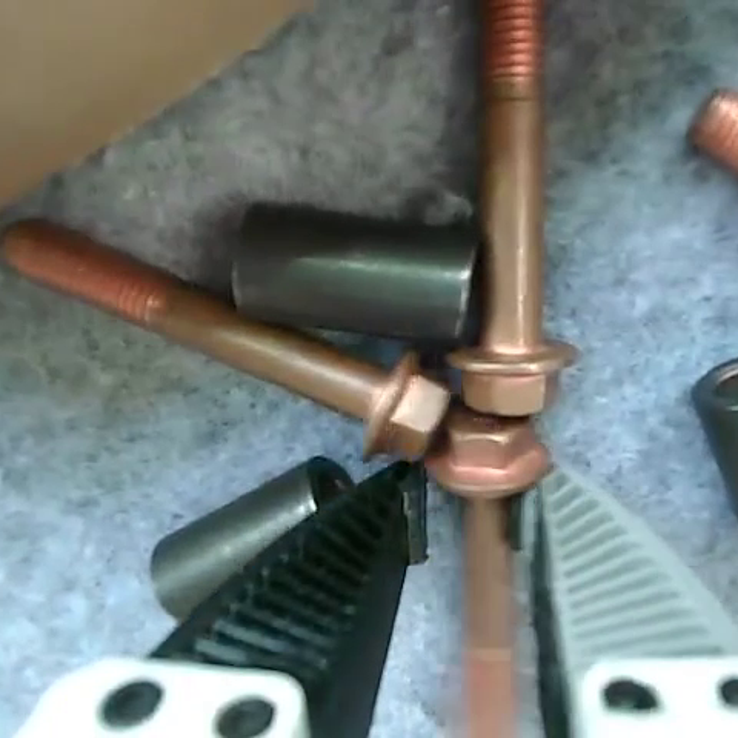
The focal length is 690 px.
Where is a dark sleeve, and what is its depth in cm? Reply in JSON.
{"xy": [355, 275], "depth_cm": 9.0}
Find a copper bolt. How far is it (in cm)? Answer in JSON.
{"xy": [488, 617], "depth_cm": 11.6}
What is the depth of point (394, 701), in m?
0.13
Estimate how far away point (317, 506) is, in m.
0.11
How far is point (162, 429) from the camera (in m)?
0.12
